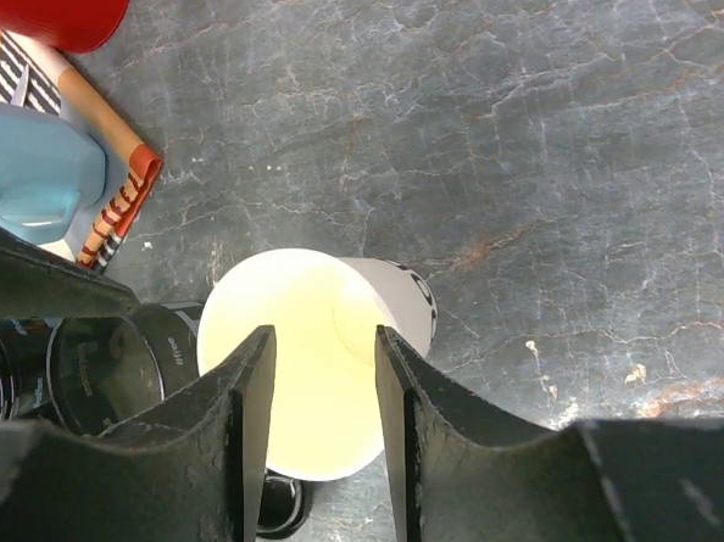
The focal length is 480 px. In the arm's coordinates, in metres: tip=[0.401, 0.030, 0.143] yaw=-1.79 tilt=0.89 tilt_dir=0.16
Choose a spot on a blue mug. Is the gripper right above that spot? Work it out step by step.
Blue mug: pixel (21, 167)
Spot straight below the gripper: (424, 295)
Error right in the image ≈ -0.228 m
Error up in the image ≈ 0.077 m
Image right, in the arm's axes = (cos(yaw), sin(yaw)) = (cos(-1.79), sin(-1.79)) = (-0.217, -0.976)
Image up, in the arm's axes = (-sin(yaw), cos(yaw)) = (0.976, -0.217)
Move = error right · image right + error up · image up = -0.228 · (-0.217, -0.976) + 0.077 · (0.976, -0.217) = (0.125, 0.206) m
Target = tip + move = (0.401, 0.030) + (0.125, 0.206) = (0.526, 0.236) m
Length of the move = √(0.125² + 0.206²) = 0.241 m
Lined up (within 0.02 m)? 0.241 ≥ 0.02, so no
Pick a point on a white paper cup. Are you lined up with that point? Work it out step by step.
White paper cup: pixel (335, 401)
Spot straight below the gripper: (424, 295)
Error right in the image ≈ -0.028 m
Error up in the image ≈ -0.046 m
Image right, in the arm's axes = (cos(yaw), sin(yaw)) = (cos(-1.79), sin(-1.79)) = (-0.217, -0.976)
Image up, in the arm's axes = (-sin(yaw), cos(yaw)) = (0.976, -0.217)
Move = error right · image right + error up · image up = -0.028 · (-0.217, -0.976) + (-0.046) · (0.976, -0.217) = (-0.039, 0.037) m
Target = tip + move = (0.401, 0.030) + (-0.039, 0.037) = (0.362, 0.067) m
Length of the move = √((-0.039)² + 0.037²) = 0.054 m
Lined up (within 0.02 m)? 0.054 ≥ 0.02, so no
